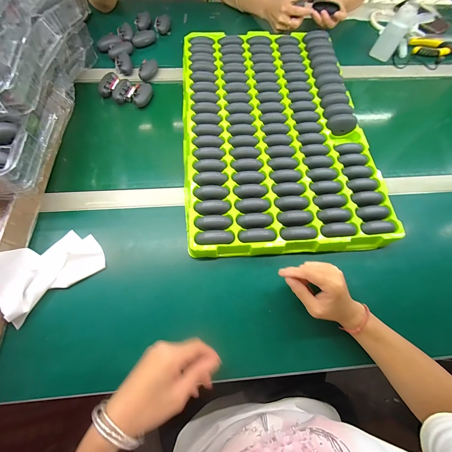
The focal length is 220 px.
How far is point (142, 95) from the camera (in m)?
0.50
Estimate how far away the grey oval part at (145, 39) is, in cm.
57.6
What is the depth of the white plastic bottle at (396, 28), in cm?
57.5
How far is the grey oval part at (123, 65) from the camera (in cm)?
53.9
